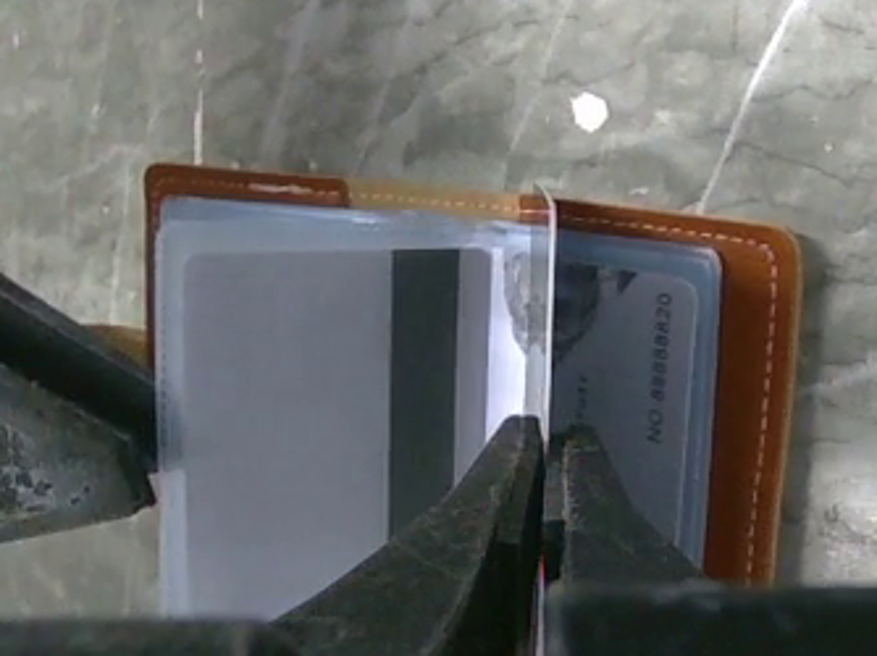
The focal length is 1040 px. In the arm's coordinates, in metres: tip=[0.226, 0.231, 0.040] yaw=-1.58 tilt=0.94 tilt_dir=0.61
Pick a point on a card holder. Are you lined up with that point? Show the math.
Card holder: pixel (757, 253)
Going straight down, the gripper lands at: (642, 410)
Offset right in the image ≈ 0.015 m
Offset up in the image ≈ 0.025 m
Image right, in the arm's axes = (cos(yaw), sin(yaw)) = (cos(-1.58), sin(-1.58)) = (-0.009, -1.000)
Image up, in the arm's axes = (-sin(yaw), cos(yaw)) = (1.000, -0.009)
Move = offset right × image right + offset up × image up = 0.015 × (-0.009, -1.000) + 0.025 × (1.000, -0.009) = (0.025, -0.015) m
Goal = tip + move = (0.226, 0.231) + (0.025, -0.015) = (0.251, 0.216) m
Length of the move = √(0.025² + (-0.015)²) = 0.029 m
Lined up (within 0.02 m)? 0.029 ≥ 0.02, so no
